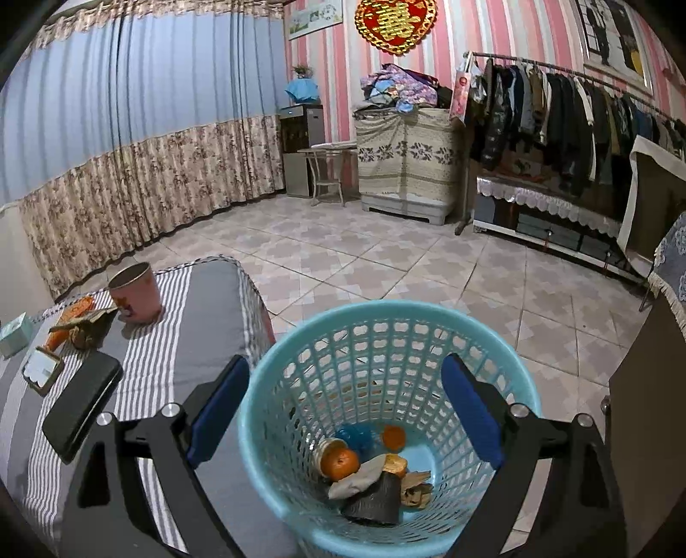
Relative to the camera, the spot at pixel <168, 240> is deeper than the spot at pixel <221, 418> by 190 centimetres.
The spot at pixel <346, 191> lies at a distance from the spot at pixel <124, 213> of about 215 centimetres.
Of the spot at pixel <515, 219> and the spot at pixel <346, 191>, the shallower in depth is the spot at pixel <515, 219>.
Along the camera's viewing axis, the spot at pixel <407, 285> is 121 centimetres out.
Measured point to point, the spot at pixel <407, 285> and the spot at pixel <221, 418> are 118 centimetres apart.
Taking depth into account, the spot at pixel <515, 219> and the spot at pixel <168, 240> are 280 centimetres apart.
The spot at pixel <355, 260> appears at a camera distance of 145 centimetres.
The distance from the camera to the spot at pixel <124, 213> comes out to 162 centimetres.
